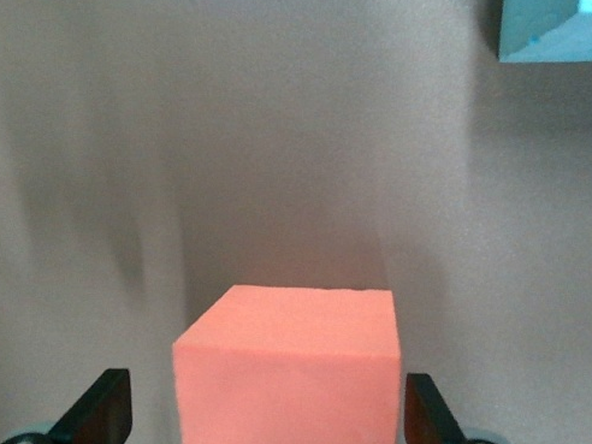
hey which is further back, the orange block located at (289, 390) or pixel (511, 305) Pixel (511, 305) lies farther out.
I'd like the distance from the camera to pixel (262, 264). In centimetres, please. 18 centimetres.
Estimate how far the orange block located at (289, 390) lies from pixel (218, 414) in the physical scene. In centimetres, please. About 2 centimetres, straight-line.
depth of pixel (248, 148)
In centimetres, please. 18 centimetres.
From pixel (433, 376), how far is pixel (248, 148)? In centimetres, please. Around 11 centimetres.
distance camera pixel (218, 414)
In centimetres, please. Looks like 13 centimetres.
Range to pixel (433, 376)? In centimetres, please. 18 centimetres from the camera.
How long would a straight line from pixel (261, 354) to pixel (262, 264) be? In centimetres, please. It comes to 6 centimetres.
